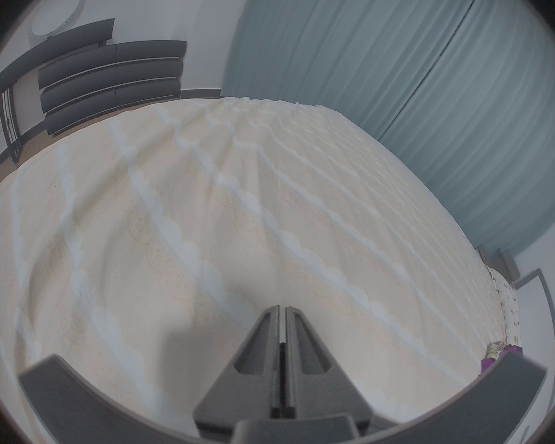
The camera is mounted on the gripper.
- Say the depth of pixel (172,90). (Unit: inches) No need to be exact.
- Approx. 43 inches.
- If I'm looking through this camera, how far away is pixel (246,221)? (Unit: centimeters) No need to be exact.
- Approx. 14 centimeters.
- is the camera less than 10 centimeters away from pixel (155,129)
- No.
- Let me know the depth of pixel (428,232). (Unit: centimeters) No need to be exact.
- Approx. 31 centimeters.
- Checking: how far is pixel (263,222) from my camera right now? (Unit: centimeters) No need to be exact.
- Approx. 15 centimeters.
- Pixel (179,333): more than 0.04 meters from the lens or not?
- Yes.
